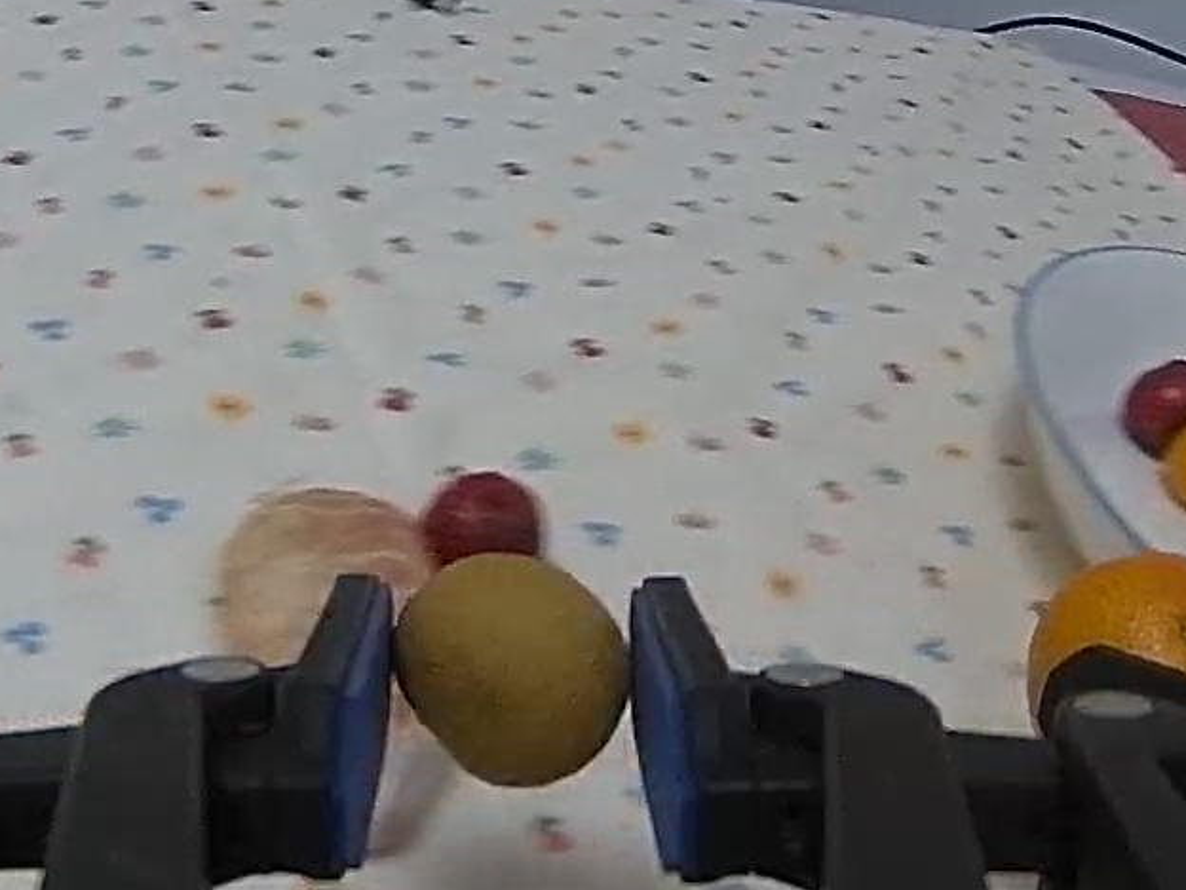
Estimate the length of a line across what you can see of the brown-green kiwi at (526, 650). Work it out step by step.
True span ≈ 2.1 cm
Opposite edges: (439, 738), (586, 592)
Span in pixels = √((586 − 439)² + (738 − 592)²) = 207 px
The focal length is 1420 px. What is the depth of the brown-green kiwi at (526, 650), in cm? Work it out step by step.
Distance = focal length × true span / span in pixels = 1420 × 2.1 / 207 = 14.4 cm
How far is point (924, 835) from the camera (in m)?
0.08
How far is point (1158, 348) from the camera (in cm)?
36.7
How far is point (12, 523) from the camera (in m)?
0.24
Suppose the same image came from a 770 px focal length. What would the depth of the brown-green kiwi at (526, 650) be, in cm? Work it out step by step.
Distance = focal length × true span / span in pixels = 770 × 2.1 / 207 = 7.8 cm
